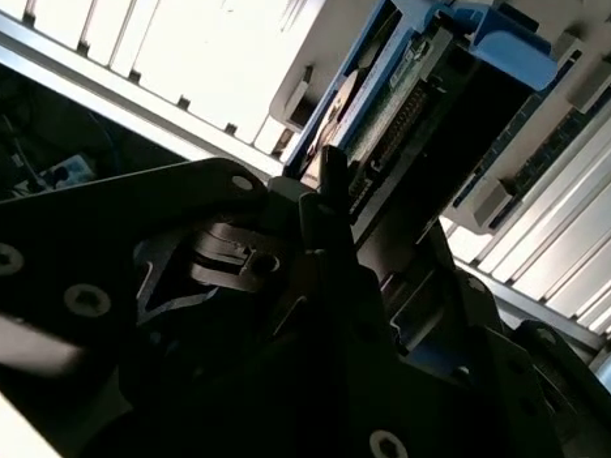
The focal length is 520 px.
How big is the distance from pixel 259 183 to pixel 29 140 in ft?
4.540

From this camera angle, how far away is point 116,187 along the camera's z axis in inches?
3.71

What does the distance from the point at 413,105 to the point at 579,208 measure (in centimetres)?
35.2

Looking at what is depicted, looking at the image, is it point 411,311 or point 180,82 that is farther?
point 180,82

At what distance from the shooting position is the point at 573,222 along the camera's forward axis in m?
0.427

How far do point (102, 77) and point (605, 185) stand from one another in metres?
0.403

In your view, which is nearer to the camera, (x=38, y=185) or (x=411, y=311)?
(x=411, y=311)

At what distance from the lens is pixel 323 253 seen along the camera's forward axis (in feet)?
0.328

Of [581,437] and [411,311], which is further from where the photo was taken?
[411,311]

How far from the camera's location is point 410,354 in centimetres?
12.4

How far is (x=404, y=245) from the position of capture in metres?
0.134

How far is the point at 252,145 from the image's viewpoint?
1.355 ft

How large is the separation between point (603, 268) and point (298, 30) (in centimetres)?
33.3

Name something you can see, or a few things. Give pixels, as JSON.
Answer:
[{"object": "disk", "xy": [374, 102]}]

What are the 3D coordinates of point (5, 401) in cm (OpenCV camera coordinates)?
(-3.7, 2.2, 6.5)

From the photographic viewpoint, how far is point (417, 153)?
125mm

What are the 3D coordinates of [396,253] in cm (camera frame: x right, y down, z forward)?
(2.4, 0.7, 13.5)

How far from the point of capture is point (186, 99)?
0.400m
